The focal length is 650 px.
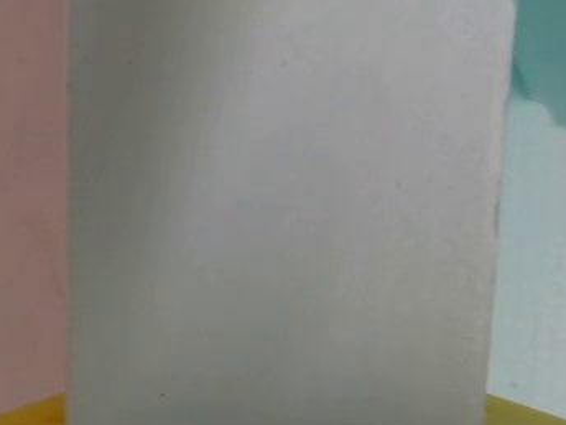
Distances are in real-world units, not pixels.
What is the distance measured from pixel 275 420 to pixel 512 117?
108 mm

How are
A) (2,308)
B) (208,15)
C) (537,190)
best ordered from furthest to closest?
1. (2,308)
2. (537,190)
3. (208,15)

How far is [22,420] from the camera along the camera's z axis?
0.252 feet

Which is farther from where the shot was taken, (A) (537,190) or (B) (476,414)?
(A) (537,190)

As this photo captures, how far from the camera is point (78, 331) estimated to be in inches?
2.30

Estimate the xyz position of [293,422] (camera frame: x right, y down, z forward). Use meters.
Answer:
(0.001, 0.019, 0.060)

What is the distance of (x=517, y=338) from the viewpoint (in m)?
0.154

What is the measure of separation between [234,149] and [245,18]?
0.011 metres

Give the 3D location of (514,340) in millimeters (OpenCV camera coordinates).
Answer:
(53, 29, 154)

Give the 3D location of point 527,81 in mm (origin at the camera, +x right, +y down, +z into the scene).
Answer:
(54, -29, 144)

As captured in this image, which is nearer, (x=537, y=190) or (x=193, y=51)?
(x=193, y=51)

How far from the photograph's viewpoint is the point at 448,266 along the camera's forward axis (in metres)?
0.059

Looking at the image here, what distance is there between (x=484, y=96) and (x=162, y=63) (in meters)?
0.029

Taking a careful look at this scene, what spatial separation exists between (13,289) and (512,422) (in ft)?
0.445

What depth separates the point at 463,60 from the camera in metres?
0.057

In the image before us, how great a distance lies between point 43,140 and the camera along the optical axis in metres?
0.163

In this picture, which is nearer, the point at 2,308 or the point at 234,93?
the point at 234,93

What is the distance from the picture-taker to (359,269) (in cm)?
5.9

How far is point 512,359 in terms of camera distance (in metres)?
0.155

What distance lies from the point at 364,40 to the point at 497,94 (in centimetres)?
1.3

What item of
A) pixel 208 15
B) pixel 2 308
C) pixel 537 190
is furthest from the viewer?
pixel 2 308

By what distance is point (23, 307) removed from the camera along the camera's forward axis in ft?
0.562
